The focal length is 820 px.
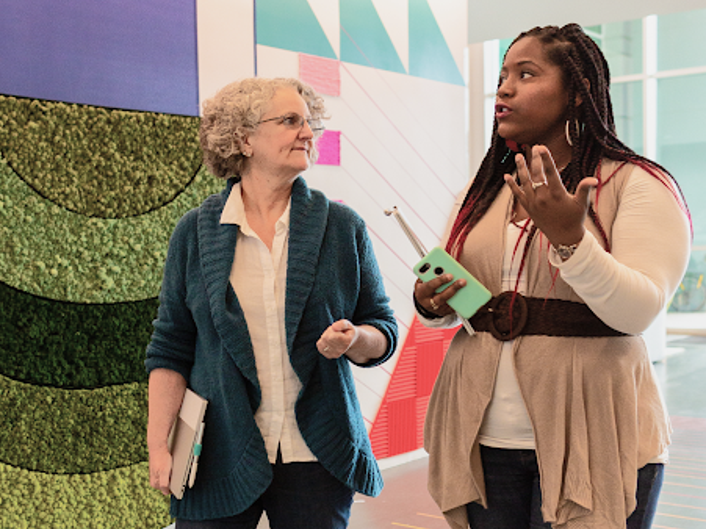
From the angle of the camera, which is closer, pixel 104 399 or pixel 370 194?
pixel 104 399

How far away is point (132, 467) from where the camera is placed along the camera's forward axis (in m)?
2.97

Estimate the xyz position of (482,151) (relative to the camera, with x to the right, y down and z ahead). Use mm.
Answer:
(1289, -1128, 8174)

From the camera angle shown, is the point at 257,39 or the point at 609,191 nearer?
the point at 609,191

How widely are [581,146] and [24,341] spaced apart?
1944 millimetres

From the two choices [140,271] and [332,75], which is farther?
[332,75]

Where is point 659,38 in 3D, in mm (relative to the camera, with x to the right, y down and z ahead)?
(4214, -3111, 11393)

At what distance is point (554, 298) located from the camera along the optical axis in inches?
56.8

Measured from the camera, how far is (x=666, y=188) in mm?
1374

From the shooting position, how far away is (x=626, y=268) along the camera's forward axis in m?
1.28

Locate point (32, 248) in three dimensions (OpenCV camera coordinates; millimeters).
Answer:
(-1065, -55, 2677)

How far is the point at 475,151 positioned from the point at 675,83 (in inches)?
182

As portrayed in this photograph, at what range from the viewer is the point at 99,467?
9.40 feet

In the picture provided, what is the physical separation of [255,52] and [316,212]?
201 centimetres

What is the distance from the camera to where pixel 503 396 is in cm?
148

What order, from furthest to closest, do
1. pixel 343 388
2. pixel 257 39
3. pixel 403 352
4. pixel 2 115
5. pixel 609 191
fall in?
pixel 403 352, pixel 257 39, pixel 2 115, pixel 343 388, pixel 609 191

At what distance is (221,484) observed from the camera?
5.54 feet

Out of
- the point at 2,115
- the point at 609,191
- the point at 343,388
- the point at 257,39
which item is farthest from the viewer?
the point at 257,39

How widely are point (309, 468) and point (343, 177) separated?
8.28ft

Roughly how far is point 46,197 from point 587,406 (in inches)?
78.3

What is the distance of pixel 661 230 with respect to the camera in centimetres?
135

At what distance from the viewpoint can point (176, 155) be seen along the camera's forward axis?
3.10 m

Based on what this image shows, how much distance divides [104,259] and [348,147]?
160 cm
